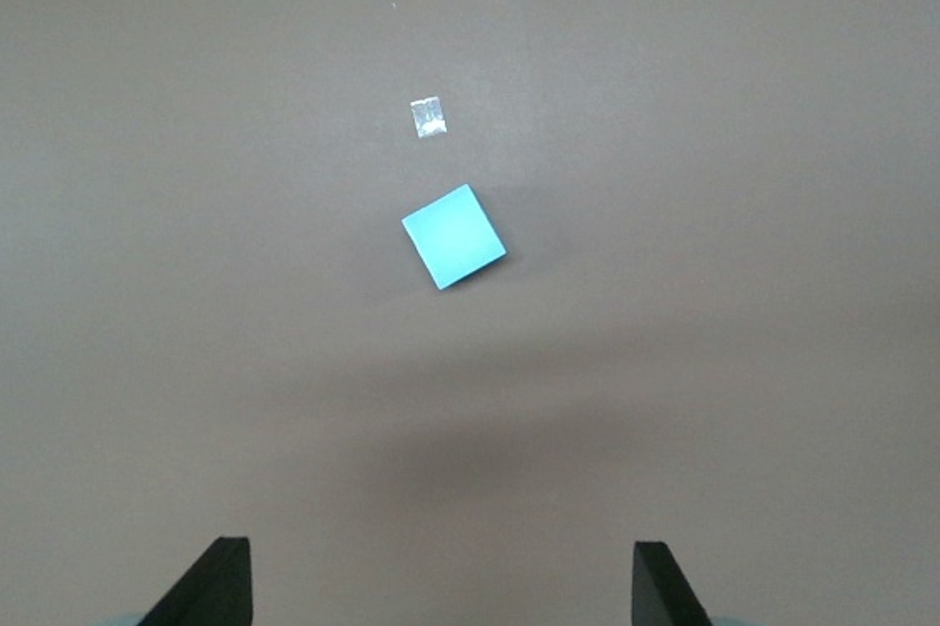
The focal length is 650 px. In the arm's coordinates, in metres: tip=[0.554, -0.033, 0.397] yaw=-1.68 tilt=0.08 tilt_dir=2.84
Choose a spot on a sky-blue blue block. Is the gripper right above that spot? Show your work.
Sky-blue blue block: at (452, 233)
Where the gripper would land: (480, 303)
Gap right in the picture ≈ -0.020 m
Gap up in the picture ≈ 0.062 m
Picture right, in the arm's axes = (cos(yaw), sin(yaw)) = (cos(-1.68), sin(-1.68)) = (-0.109, -0.994)
Picture up, in the arm's axes = (-sin(yaw), cos(yaw)) = (0.994, -0.109)
Move = gap right × picture right + gap up × picture up = -0.020 × (-0.109, -0.994) + 0.062 × (0.994, -0.109) = (0.064, 0.013) m
New position = tip + move = (0.554, -0.033) + (0.064, 0.013) = (0.618, -0.020) m
Distance to move = √(0.064² + 0.013²) = 0.065 m
Lined up (within 0.02 m)? 0.065 ≥ 0.02, so no
